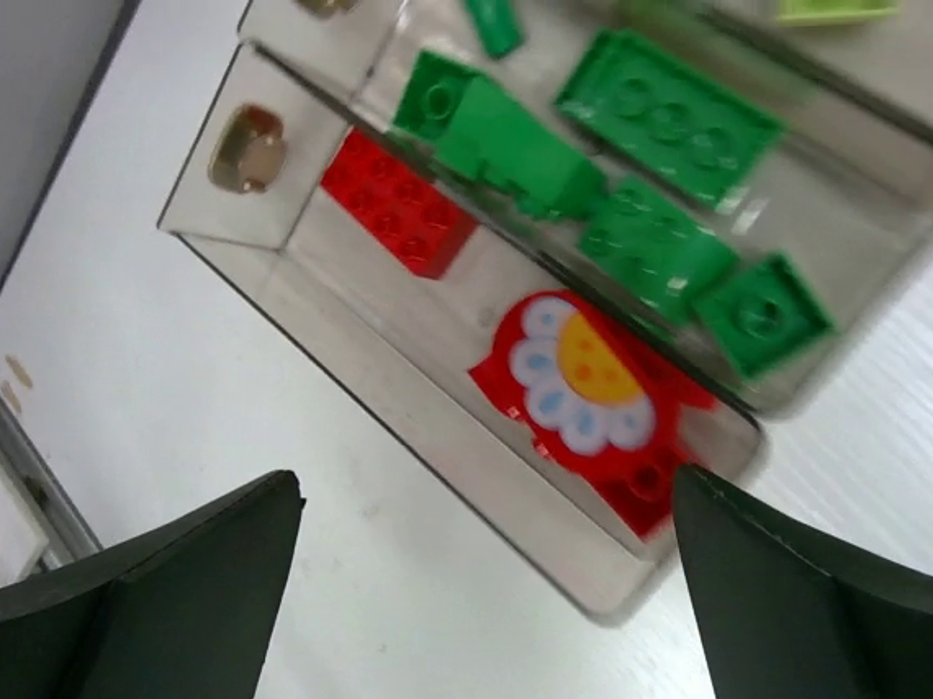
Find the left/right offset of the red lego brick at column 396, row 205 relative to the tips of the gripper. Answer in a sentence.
The left/right displacement of the red lego brick at column 396, row 205 relative to the tool tip is 3.9 centimeters to the left.
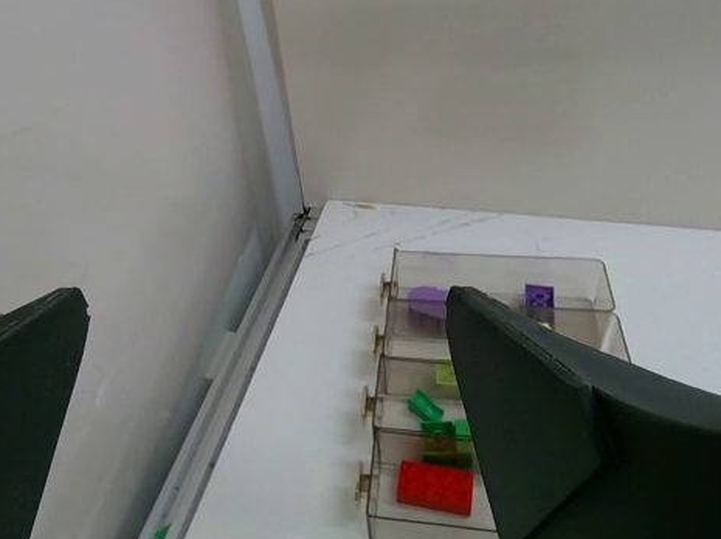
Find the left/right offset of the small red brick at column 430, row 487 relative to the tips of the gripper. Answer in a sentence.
The left/right displacement of the small red brick at column 430, row 487 relative to the tool tip is 13.3 centimeters to the right.
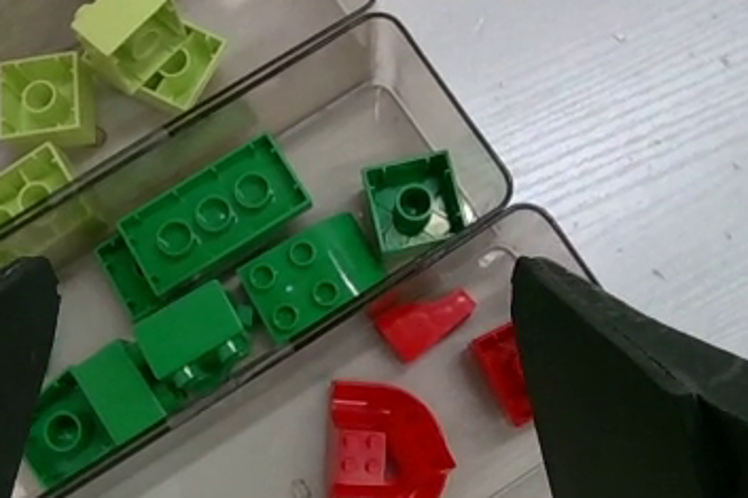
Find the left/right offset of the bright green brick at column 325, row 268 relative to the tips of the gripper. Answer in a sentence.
The left/right displacement of the bright green brick at column 325, row 268 relative to the tool tip is 1.2 centimeters to the right.
